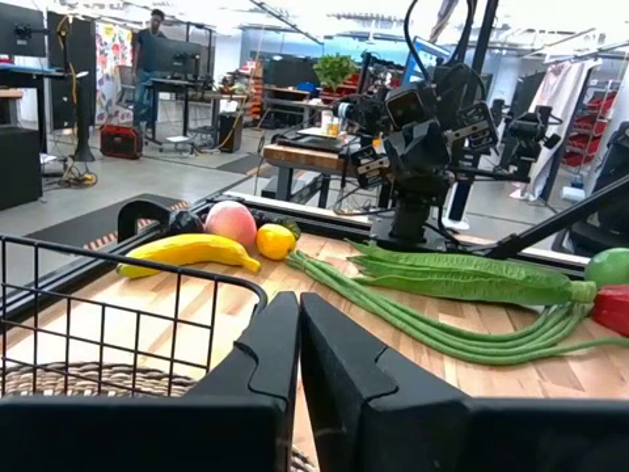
Measured side to side, is the lemon at (277,240) larger than 20 mm? Return a boolean. -> true
How far is it from the yellow banana at (182,249) over to the lemon at (277,240), in mm? Leave out the unit. -> 138
i need the depth for the lemon at (277,240)
(Unit: mm) Leave out the unit. -> 615
